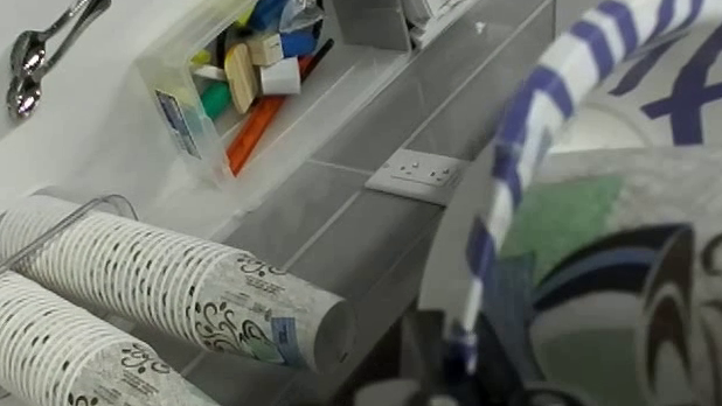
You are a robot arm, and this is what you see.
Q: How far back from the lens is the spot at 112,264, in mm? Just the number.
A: 718
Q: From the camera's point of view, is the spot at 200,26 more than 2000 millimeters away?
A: nope
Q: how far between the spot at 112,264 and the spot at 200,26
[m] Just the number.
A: 0.328
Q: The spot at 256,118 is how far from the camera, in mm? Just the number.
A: 1030
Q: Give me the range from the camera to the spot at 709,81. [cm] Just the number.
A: 20.7
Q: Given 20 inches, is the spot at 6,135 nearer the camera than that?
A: nope
